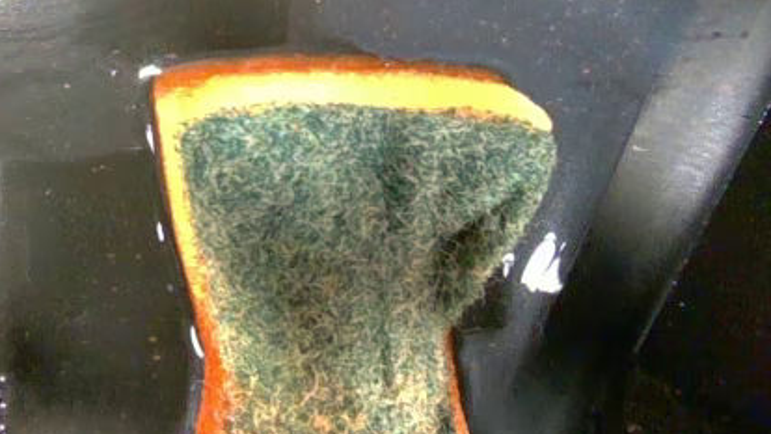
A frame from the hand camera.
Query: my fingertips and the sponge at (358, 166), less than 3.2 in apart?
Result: yes
